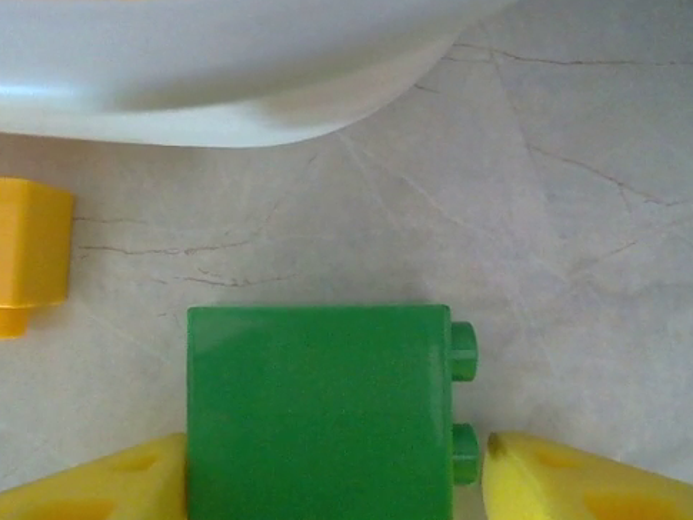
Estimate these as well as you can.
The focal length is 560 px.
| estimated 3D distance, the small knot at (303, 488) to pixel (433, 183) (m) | Can't see any small knot. |
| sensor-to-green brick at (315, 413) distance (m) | 0.079 |
